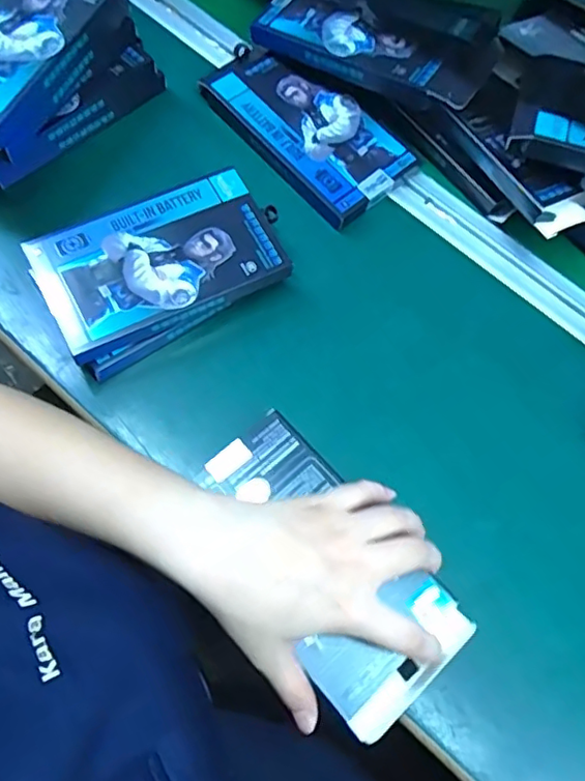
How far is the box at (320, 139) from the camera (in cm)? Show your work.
Endpoints: (235, 59), (378, 201)
Real size ≈ 17.0 cm
Apparent size = √((378 − 235)² + (201 − 59)²) = 202 px
Focal length ≈ 590 px
Distance from the camera = focal length × real size / apparent size = 590 × 17.0 / 202 = 49.7 cm
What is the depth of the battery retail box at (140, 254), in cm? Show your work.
Endpoints: (45, 303), (265, 211)
Real size ≈ 16.8 cm
Apparent size = √((265 − 45)² + (303 − 211)²) = 238 px
Distance from the camera = focal length × real size / apparent size = 590 × 16.8 / 238 = 41.6 cm
